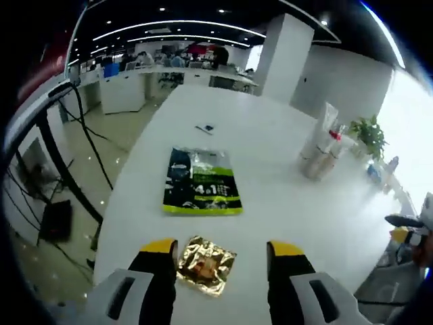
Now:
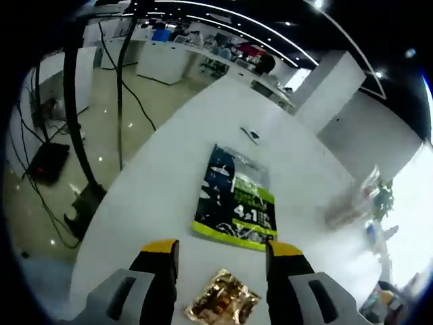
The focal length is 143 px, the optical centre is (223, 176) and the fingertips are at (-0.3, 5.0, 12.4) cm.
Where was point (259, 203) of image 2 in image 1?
[217, 179]
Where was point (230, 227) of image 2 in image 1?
[193, 202]
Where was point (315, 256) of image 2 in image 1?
[299, 213]
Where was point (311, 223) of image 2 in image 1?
[282, 179]
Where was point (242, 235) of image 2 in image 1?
[205, 206]
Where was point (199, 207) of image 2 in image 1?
[166, 195]
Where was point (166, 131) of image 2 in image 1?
[134, 154]
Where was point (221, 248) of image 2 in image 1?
[189, 219]
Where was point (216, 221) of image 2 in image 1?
[181, 202]
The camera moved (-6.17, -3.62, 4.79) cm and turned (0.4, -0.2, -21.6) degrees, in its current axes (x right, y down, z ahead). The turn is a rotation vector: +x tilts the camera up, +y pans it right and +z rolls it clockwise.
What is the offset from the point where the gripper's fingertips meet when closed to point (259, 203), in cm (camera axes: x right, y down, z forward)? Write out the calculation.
Same point in image 1: (217, 179)
Lens distortion: small
With the camera's turn undone = (217, 179) rotated by (-0.4, 0.2, 21.6) degrees = (217, 178)
Shift in x = 217 − 259 = -42 px
Pixels from centre = 217 − 223 = -6 px
Depth = (focal length × move right − pixels from centre × move ahead) / shift = (143 × (-6.17) − (-6) × 4.79) / (-42) = (-882.31 − (-28.74)) / (-42) = -853.57 / (-42) = 20.3 cm
Right of the camera ≈ 5.3 cm
Down from the camera ≈ 3.9 cm
Offset = (right, down, depth) − fingertips = (5.3, 3.9, 20.3) − (-0.3, 5.0, 12.4) = (5.6, -1.1, 7.9) cm
Between the fingers? no
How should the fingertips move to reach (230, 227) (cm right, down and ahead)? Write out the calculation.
Same point in image 1: (193, 202)
Lens distortion: small
With the camera's turn undone = (193, 202) rotated by (-0.4, 0.2, 21.6) degrees = (186, 190)
Shift in x = 186 − 230 = -44 px
Pixels from centre = 186 − 223 = -37 px
Depth = (focal length × move right − pixels from centre × move ahead) / shift = (143 × (-6.17) − (-37) × 4.79) / (-44) = (-882.31 − (-177.23)) / (-44) = -705.08 / (-44) = 16.0 cm
Right of the camera = (x − centre x) × depth / focal length = (230 − 223) × 16.0 / 143 = 0.8 cm
Down from the camera = (y − centre y) × depth / focal length = (227 − 176) × 16.0 / 143 = 5.7 cm
Offset = (right, down, depth) − fingertips = (0.8, 5.7, 16.0) − (-0.3, 5.0, 12.4) = (1.1, 0.7, 3.6) cm
Between the fingers? no
